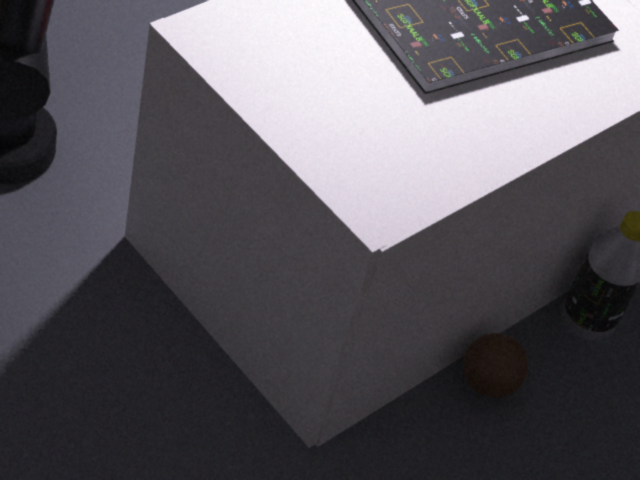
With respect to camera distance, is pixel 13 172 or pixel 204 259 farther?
pixel 13 172

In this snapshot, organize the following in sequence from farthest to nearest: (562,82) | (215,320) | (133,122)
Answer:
1. (133,122)
2. (215,320)
3. (562,82)

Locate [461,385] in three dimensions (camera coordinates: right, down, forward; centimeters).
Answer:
(14.8, 15.2, 151.0)

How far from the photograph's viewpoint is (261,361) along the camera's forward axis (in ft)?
4.695

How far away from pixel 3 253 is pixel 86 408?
0.210 meters

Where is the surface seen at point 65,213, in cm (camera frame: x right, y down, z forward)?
(-27.5, -2.9, 156.4)

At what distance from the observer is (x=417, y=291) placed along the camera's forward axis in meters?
1.317

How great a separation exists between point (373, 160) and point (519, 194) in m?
0.147

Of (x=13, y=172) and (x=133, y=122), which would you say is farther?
(x=133, y=122)

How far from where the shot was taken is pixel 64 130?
5.387ft

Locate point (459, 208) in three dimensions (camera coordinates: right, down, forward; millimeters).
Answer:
(120, -27, 1249)

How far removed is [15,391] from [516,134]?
21.32 inches

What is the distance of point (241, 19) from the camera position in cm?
135.6

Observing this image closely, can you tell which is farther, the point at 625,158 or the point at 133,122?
the point at 133,122

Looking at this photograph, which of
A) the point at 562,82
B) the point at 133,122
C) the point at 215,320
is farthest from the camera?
the point at 133,122

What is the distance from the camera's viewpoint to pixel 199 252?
1.439 metres

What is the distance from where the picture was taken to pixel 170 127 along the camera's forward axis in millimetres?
1380

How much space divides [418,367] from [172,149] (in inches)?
13.06

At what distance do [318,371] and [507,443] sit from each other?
24.3 cm

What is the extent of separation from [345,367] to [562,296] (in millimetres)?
381

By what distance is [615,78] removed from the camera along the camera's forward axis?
1.398m

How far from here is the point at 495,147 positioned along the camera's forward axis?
4.284 feet

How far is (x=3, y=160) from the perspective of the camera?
1.550 meters
